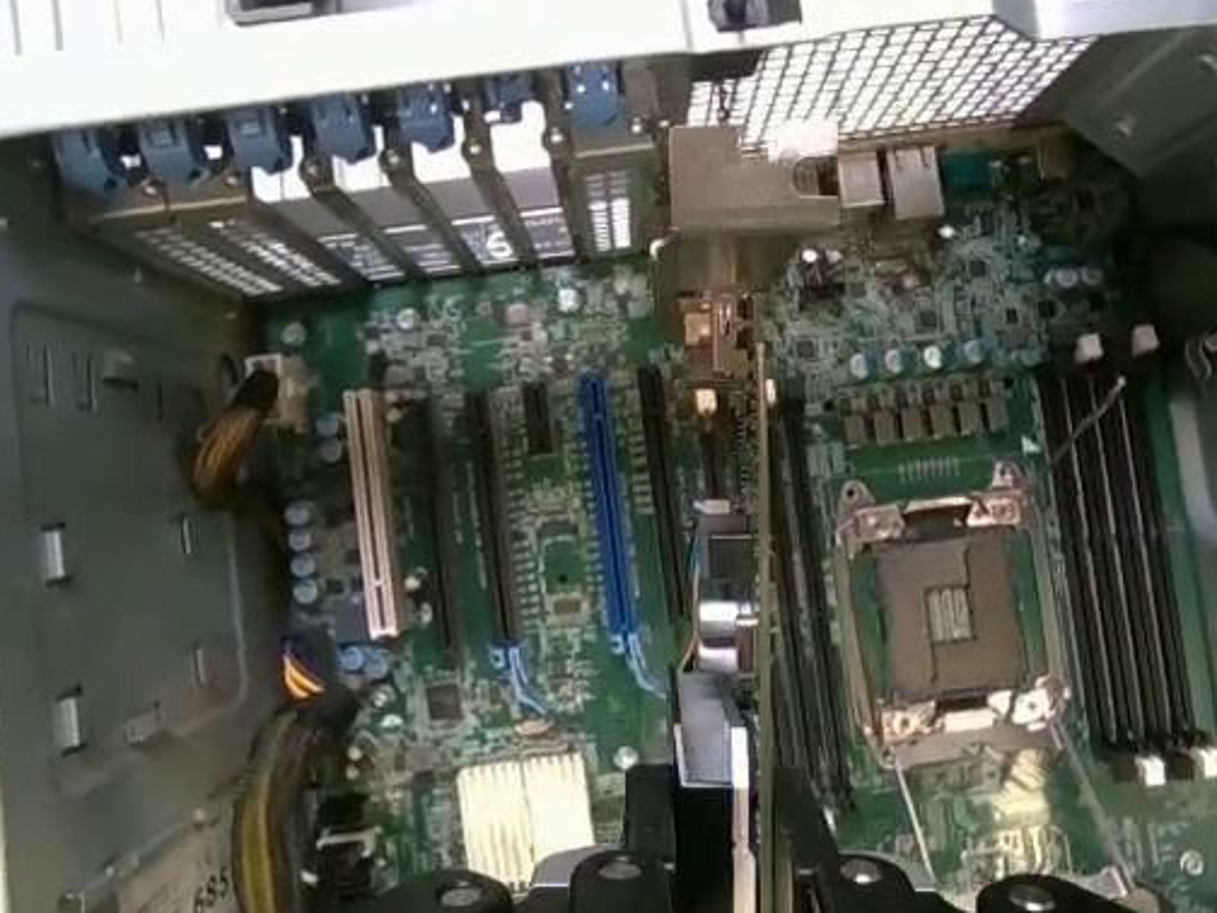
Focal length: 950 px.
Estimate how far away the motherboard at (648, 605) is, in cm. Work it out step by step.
Physical span: about 30.7 cm
Edges: (336, 647), (1186, 534)
Apparent span = sqrt((1186 - 336)^2 + (647 - 534)^2) = 857 px
Depth = focal length * physical span / apparent span = 950 * 30.7 / 857 = 34.0 cm
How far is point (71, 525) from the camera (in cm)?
22.7
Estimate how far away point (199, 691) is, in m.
0.279
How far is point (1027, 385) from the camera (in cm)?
34.5
